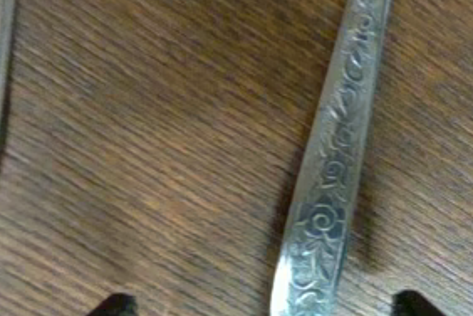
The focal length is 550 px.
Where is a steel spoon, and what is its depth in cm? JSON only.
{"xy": [327, 180], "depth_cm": 9.9}
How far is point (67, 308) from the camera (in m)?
0.106
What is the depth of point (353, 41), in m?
0.093
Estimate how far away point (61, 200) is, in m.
0.101
